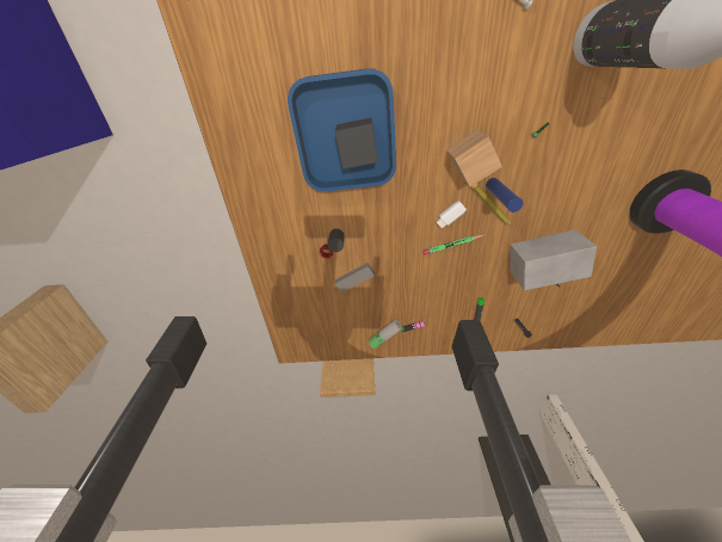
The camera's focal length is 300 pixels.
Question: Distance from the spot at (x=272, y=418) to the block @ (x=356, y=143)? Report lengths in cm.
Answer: 261.1 centimetres

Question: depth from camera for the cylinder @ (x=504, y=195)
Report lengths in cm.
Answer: 37.2 centimetres

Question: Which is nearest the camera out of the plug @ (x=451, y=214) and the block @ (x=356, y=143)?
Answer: the block

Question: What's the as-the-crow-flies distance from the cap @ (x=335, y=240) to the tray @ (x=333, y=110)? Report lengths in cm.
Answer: 16.6 centimetres

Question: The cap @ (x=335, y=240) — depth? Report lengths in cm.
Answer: 43.5 centimetres

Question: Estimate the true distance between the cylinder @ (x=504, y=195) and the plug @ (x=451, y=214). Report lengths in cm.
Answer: 7.8 centimetres

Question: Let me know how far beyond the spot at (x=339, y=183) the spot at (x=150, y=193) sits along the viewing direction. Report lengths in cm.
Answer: 98.7 centimetres

